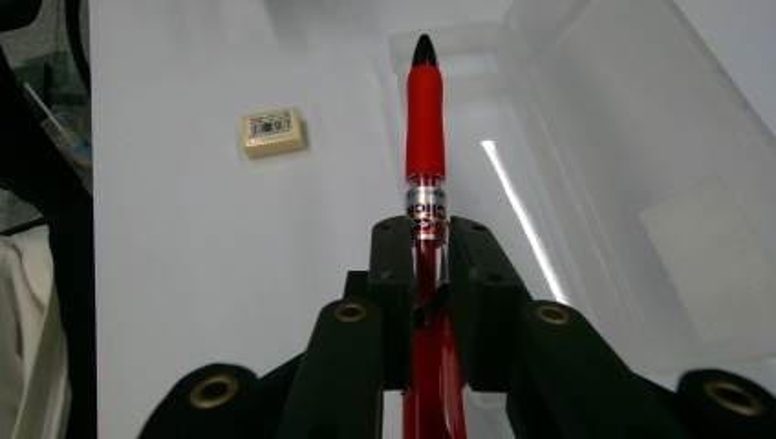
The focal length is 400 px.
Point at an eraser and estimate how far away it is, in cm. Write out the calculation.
Position in the image: (273, 138)
Edge pixels: (244, 138), (301, 127)
Size in pixels = √((301 − 244)² + (138 − 127)²) = 58 px
Actual size ≈ 3.2 cm
Depth = focal length × actual size / size in pixels = 400 × 3.2 / 58 = 22.1 cm
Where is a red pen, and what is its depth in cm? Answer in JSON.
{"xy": [432, 397], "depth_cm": 8.0}
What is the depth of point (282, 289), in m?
0.196
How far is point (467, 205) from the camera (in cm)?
21.3
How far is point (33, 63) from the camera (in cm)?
119.8
